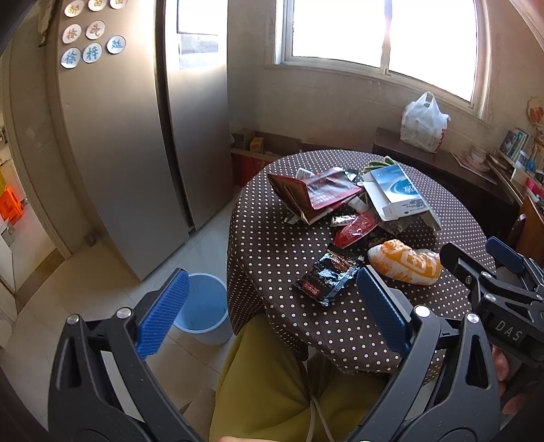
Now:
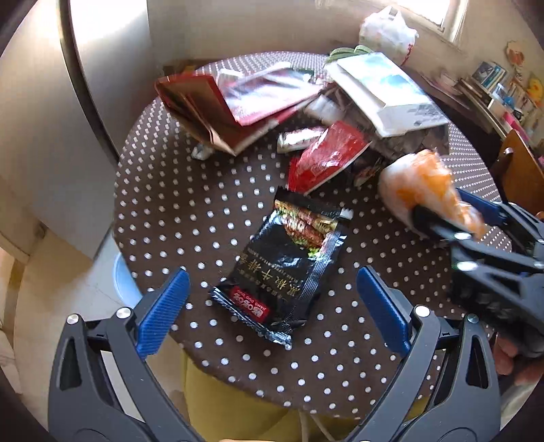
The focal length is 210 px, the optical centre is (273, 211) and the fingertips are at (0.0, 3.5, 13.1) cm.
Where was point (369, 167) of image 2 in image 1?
[377, 238]
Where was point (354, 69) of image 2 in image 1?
[379, 177]
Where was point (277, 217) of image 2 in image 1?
[328, 255]
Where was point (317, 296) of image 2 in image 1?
[342, 292]
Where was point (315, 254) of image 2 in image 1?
[343, 273]
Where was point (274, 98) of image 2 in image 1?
[331, 194]
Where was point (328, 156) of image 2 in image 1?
[356, 230]
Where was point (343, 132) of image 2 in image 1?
[365, 218]
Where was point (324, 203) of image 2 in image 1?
[351, 253]
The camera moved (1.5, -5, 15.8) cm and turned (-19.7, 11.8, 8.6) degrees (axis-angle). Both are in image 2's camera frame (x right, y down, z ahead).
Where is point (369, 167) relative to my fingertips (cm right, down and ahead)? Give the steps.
In image 1: (377, 238)
Lens distortion: too large to triangulate
Depth by eye: about 16.9 cm
Right of the camera: about 8.5 cm
Down from the camera: about -3.9 cm
From the fingertips = (right, down, depth) - fingertips = (8.5, -3.9, 16.9) - (0.0, 3.5, 13.1) = (8.5, -7.4, 3.8) cm
Between the fingers? no
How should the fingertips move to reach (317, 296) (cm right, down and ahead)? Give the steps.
In image 1: (342, 292)
Lens distortion: small
Without the rotation = (342, 292) rotated by (19.7, -11.8, -8.6) degrees = (299, 208)
Disparity in y = 208 - 296 = -88 px
Pixels from centre = 208 - 211 = -3 px
Depth = (focal length * move down - pixels from centre * move ahead) / disparity = (210 * (-5) - (-3) * 15.8) / (-88) = (-1050 - (-47.4)) / (-88) = -1002.6 / (-88) = 11.4 cm
Right of the camera: about 2.6 cm
Down from the camera: about 5.0 cm
From the fingertips = (right, down, depth) - fingertips = (2.6, 5.0, 11.4) - (0.0, 3.5, 13.1) = (2.6, 1.5, -1.7) cm
Between the fingers? maybe
